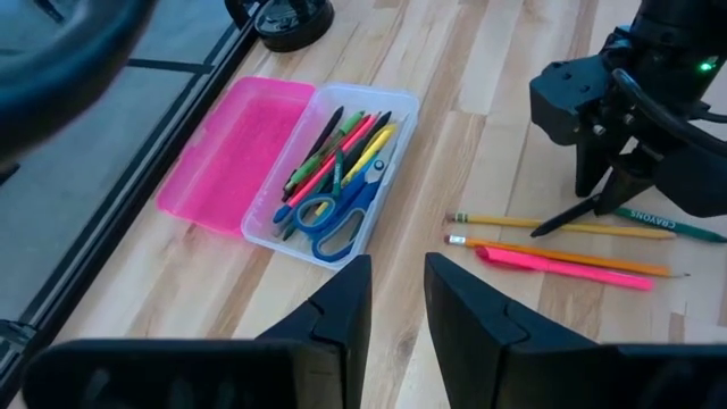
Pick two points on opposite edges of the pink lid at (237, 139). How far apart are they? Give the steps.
Real span ~ 21.5 cm
Opposite edges: (195, 222), (268, 79)
Span in the image = sqrt((268 - 195)**2 + (222 - 79)**2) = 161 px
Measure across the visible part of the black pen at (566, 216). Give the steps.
Real span ~ 6.9 cm
Opposite edges: (530, 236), (597, 200)
Span in the image = sqrt((597 - 530)**2 + (236 - 200)**2) = 76 px
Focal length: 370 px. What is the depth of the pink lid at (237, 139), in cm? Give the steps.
Depth = focal length * real span / span in the image = 370 * 21.5 / 161 = 49.4 cm
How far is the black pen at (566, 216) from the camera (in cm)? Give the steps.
Depth = focal length * real span / span in the image = 370 * 6.9 / 76 = 33.6 cm
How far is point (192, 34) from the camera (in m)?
2.361
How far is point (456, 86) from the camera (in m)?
0.448
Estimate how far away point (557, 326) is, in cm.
6.3
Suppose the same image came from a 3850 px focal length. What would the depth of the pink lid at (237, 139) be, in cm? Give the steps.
Depth = focal length * real span / span in the image = 3850 * 21.5 / 161 = 514.1 cm
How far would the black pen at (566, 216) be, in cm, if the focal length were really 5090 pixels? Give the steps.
Depth = focal length * real span / span in the image = 5090 * 6.9 / 76 = 462.1 cm
